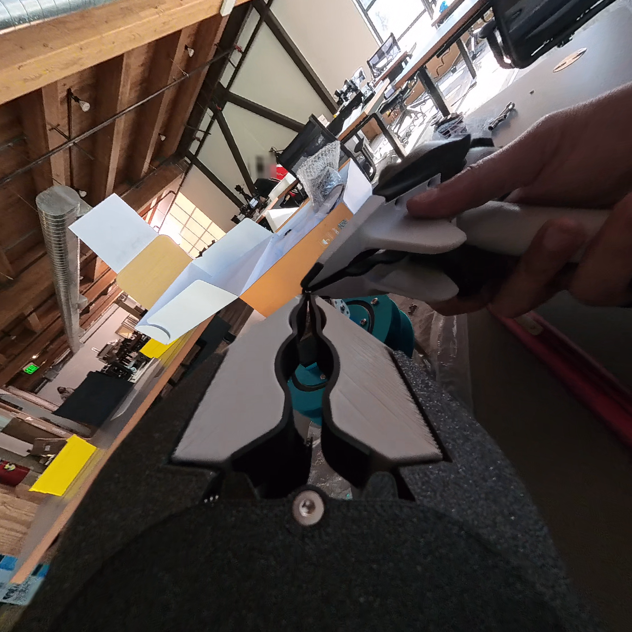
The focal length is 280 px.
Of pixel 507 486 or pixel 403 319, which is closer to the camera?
pixel 507 486

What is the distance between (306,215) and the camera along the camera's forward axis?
2.442 ft

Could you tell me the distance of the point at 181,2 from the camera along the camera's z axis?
10.787ft

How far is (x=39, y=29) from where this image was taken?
2344 millimetres

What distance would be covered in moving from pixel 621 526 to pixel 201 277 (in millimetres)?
992

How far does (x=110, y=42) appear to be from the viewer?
2.786 metres

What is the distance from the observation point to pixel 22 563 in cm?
83.0

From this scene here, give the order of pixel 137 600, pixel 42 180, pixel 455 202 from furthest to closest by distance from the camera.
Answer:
pixel 42 180
pixel 455 202
pixel 137 600

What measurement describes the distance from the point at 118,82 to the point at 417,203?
5633mm

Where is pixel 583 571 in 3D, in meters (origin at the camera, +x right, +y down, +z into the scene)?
(0.113, 0.108, 0.118)

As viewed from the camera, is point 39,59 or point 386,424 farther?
point 39,59

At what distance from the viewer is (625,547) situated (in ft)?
0.377

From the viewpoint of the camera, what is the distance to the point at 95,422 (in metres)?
1.752

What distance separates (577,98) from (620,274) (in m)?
0.367

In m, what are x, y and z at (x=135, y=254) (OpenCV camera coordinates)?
(-0.782, -0.265, 1.227)

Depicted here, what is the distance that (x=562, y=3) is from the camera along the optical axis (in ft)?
4.764

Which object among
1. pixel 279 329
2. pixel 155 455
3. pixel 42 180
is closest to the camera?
pixel 155 455

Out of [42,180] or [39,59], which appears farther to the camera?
[42,180]

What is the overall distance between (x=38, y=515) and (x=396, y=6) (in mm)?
7083

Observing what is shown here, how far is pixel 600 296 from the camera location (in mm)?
130

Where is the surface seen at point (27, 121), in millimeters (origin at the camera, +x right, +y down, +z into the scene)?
(-3450, -2325, 3423)

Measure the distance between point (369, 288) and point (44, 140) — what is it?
531.0cm

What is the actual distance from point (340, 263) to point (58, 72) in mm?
3889
